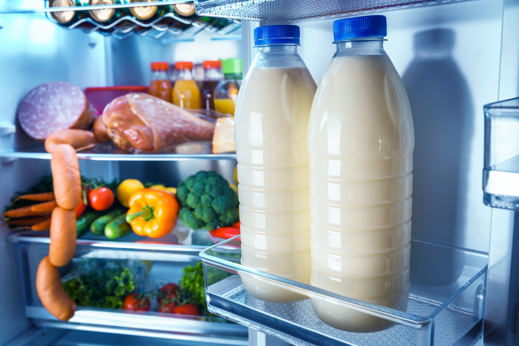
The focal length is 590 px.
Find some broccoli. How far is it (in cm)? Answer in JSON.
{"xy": [207, 201], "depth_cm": 110.7}
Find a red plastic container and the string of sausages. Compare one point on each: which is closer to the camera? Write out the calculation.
Red plastic container: pixel (109, 94), depth ~ 127.0 cm
String of sausages: pixel (60, 229), depth ~ 109.7 cm
Compare the depths: 109.7 < 127.0
Closer to the camera: string of sausages
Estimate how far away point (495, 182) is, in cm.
53.2
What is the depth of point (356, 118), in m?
0.601
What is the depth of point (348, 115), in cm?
60.3
